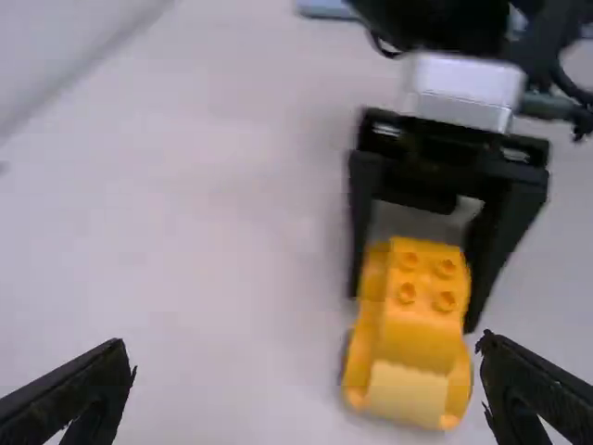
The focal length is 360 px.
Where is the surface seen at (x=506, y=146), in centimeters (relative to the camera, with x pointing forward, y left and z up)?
(19.2, -10.8, 4.2)

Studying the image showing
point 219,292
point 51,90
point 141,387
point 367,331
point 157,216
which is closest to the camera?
point 367,331

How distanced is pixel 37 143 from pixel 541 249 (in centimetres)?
44.3

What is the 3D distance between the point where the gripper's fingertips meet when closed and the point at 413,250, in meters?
0.103

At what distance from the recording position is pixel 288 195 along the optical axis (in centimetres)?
28.6

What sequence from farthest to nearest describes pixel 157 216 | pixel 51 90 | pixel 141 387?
pixel 51 90
pixel 157 216
pixel 141 387

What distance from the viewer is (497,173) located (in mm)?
183

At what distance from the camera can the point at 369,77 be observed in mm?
385

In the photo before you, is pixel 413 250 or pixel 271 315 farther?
pixel 271 315

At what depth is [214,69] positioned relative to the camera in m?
0.413

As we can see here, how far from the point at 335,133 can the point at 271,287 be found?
0.540ft

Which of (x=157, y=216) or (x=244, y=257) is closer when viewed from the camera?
(x=244, y=257)

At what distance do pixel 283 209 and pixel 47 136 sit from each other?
0.260 meters

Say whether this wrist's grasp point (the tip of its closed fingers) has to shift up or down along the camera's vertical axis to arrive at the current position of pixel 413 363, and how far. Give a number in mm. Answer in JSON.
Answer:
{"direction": "down", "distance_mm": 28}

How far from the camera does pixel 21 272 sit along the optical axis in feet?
0.830

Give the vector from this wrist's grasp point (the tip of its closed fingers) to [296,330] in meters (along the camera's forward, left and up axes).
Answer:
(0.122, 0.006, -0.028)

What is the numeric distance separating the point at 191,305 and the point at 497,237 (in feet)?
0.599

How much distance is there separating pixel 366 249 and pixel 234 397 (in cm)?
11.1

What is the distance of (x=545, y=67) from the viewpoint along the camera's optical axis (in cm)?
14.1

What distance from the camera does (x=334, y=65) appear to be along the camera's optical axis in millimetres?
404

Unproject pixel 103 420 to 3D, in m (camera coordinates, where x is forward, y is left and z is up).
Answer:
(0.083, 0.046, -0.045)

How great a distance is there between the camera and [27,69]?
36.5 cm

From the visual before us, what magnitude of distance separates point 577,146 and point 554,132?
0.89 inches

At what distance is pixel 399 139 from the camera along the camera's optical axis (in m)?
0.206

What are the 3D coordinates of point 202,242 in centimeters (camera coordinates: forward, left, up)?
(26.2, 7.4, -1.2)

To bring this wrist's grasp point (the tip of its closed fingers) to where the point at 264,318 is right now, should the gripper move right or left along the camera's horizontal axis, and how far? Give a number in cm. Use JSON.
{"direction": "left", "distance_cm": 2.5}

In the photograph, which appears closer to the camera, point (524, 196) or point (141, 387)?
point (524, 196)
